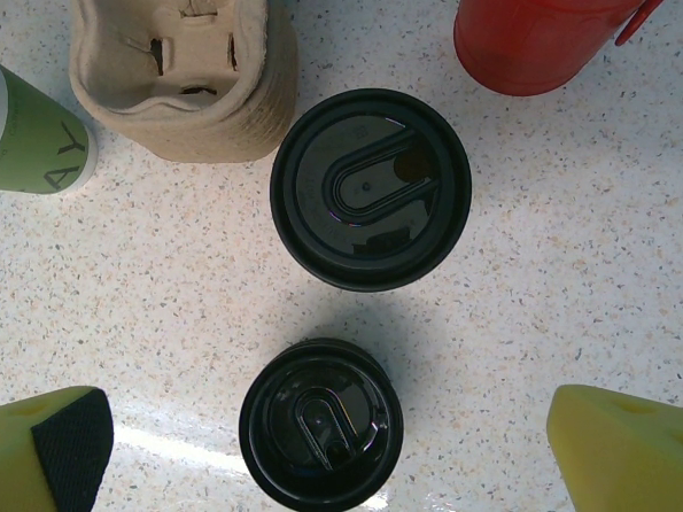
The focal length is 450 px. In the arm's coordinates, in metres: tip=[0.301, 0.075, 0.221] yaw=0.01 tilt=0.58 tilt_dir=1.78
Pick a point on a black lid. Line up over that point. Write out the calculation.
Black lid: at (372, 172)
Going straight down, the gripper lands at: (366, 326)
Gap right in the picture ~ 0.009 m
Gap up in the picture ~ 0.072 m
Picture right, in the arm's axes = (cos(yaw), sin(yaw)) = (cos(0.01), sin(0.01)) = (1.000, 0.010)
Picture up, in the arm's axes = (-sin(yaw), cos(yaw)) = (-0.010, 1.000)
Move = gap right * picture right + gap up * picture up = 0.009 * (1.000, 0.010) + 0.072 * (-0.010, 1.000) = (0.008, 0.072) m
Target = tip + move = (0.301, 0.075) + (0.008, 0.072) = (0.309, 0.147) m
Length of the move = sqrt(0.008**2 + 0.072**2) = 0.072 m
Already lined up (within 0.02 m)? 0.072 >= 0.02, so no
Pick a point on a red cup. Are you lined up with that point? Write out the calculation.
Red cup: at (530, 29)
Going straight down, the gripper lands at: (366, 326)
Gap right in the picture ~ 0.090 m
Gap up in the picture ~ 0.154 m
Picture right, in the arm's axes = (cos(yaw), sin(yaw)) = (cos(0.01), sin(0.01)) = (1.000, 0.010)
Picture up, in the arm's axes = (-sin(yaw), cos(yaw)) = (-0.010, 1.000)
Move = gap right * picture right + gap up * picture up = 0.090 * (1.000, 0.010) + 0.154 * (-0.010, 1.000) = (0.088, 0.155) m
Target = tip + move = (0.301, 0.075) + (0.088, 0.155) = (0.389, 0.230) m
Length of the move = sqrt(0.088**2 + 0.155**2) = 0.178 m
Lined up (within 0.02 m)? 0.178 >= 0.02, so no
